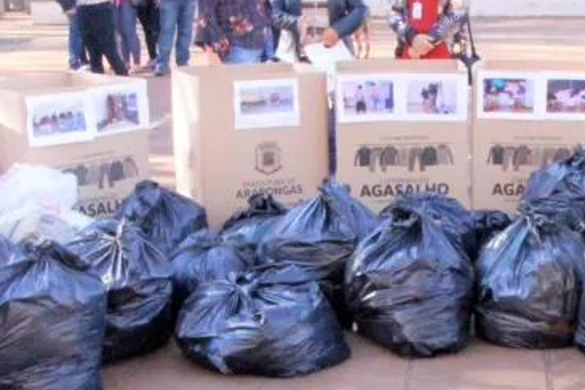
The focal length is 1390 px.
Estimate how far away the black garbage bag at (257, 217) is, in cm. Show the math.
Edges: (272, 195), (234, 241)
True span ~ 27.8 cm
Span in the image = sqrt((272 - 234)**2 + (241 - 195)**2) = 60 px
Depth = focal length * true span / span in the image = 1390 * 27.8 / 60 = 644.0 cm
